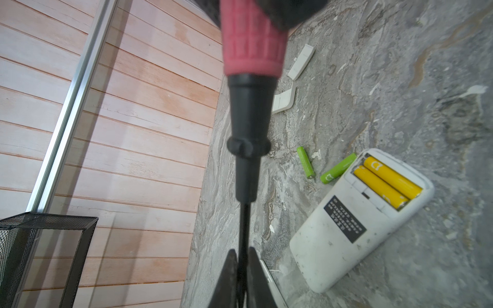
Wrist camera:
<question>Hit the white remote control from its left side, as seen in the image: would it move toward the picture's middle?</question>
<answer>no</answer>
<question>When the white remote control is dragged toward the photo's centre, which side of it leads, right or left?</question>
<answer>left</answer>
